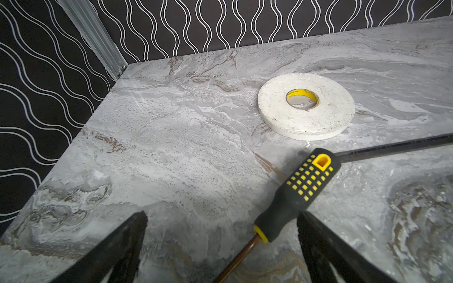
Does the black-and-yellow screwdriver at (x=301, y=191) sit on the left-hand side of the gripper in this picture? No
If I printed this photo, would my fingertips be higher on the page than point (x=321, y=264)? Yes.
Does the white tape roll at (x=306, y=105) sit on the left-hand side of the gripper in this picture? No
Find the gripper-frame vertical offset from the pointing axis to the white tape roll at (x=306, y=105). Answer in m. You'd move 0.023 m up.
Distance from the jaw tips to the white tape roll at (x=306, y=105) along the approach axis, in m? Still 0.144 m.
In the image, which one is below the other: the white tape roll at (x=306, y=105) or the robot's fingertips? In the image, the robot's fingertips are below the white tape roll at (x=306, y=105).
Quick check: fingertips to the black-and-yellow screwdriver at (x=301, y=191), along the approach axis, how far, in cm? Approximately 3.2 cm.
